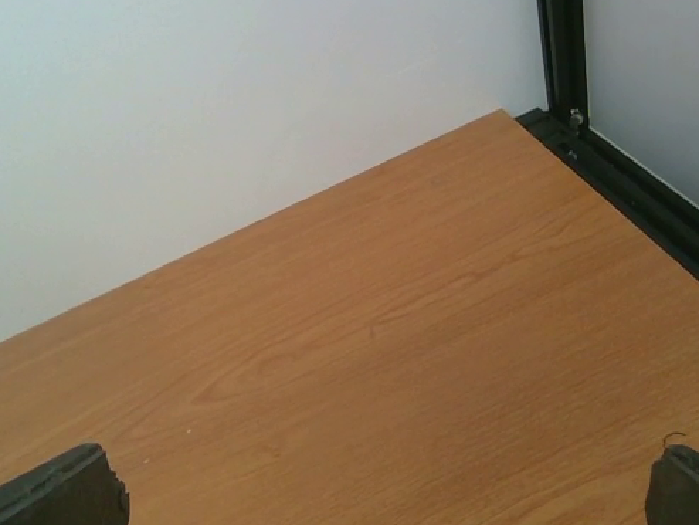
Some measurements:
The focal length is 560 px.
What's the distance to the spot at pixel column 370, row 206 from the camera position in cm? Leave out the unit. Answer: 52
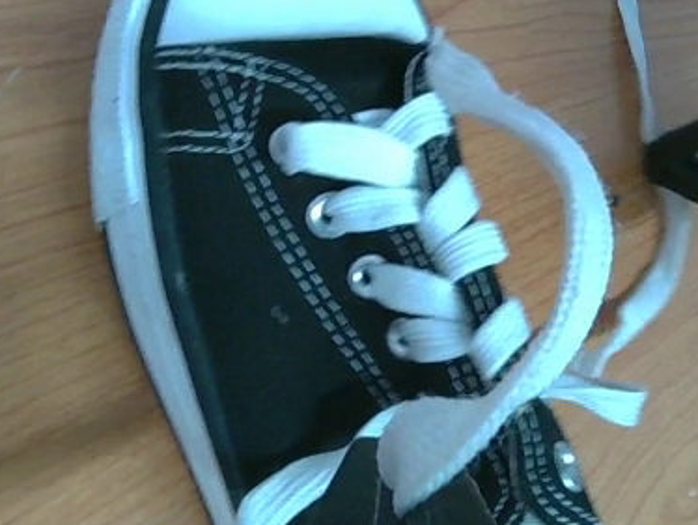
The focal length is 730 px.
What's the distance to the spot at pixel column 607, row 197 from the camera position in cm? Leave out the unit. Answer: 26
